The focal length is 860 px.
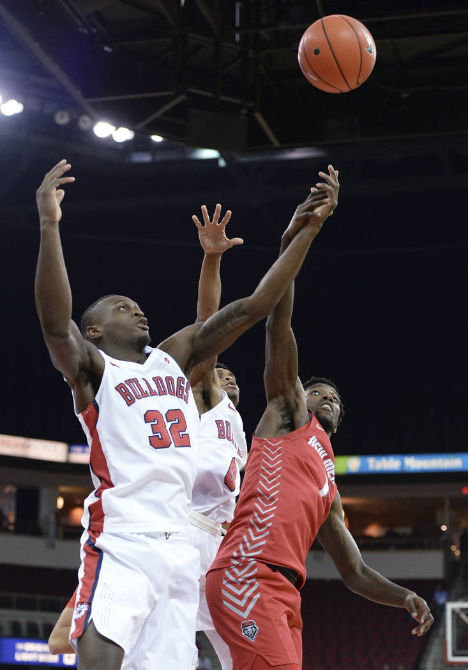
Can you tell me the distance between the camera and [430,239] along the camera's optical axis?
19750 millimetres

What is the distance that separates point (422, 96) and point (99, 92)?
3.72 m

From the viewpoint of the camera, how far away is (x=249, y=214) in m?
19.5

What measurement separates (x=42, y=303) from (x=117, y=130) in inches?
428

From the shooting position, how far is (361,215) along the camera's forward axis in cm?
1931

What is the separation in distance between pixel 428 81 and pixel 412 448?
12.8m

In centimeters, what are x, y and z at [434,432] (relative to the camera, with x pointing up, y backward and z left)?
(-244, -2144, -499)

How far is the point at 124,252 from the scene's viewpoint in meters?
21.2

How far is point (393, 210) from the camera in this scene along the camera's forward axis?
19.0 meters

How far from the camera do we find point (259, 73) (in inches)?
394

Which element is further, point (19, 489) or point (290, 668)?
point (19, 489)

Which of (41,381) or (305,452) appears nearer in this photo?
(305,452)

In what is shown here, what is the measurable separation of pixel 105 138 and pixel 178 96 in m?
7.47

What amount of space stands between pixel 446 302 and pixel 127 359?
1850 cm

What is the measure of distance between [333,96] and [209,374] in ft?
19.4

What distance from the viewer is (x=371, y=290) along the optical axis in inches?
835

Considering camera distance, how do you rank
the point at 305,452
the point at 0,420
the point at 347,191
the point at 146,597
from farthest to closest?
the point at 0,420 → the point at 347,191 → the point at 305,452 → the point at 146,597

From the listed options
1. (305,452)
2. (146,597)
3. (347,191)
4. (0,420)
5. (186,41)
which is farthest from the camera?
(0,420)

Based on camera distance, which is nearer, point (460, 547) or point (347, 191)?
point (347, 191)

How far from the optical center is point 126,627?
3.06 metres

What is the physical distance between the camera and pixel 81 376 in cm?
343

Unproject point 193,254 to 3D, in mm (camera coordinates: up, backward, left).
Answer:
(1964, -20938, 978)

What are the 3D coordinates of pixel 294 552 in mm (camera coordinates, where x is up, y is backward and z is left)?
(-971, -3846, -268)
